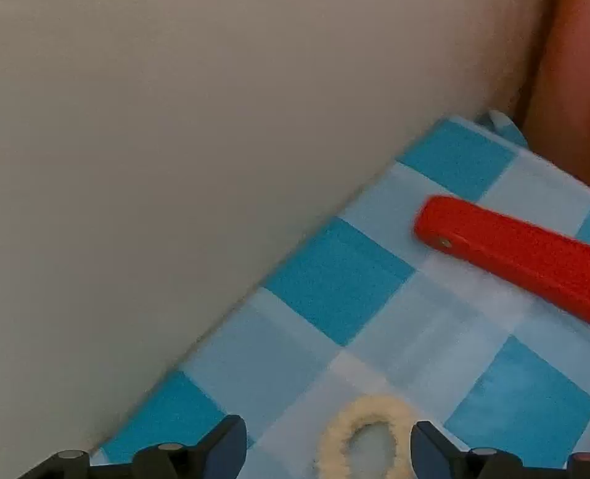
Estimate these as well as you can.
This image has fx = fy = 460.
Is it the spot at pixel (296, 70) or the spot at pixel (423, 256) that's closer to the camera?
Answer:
the spot at pixel (296, 70)
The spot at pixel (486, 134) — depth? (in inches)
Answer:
11.0 in
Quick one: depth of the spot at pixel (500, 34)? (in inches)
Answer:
11.2 in
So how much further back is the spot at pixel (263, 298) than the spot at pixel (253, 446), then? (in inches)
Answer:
1.7 in
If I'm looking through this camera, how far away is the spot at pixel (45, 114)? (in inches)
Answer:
4.1 in
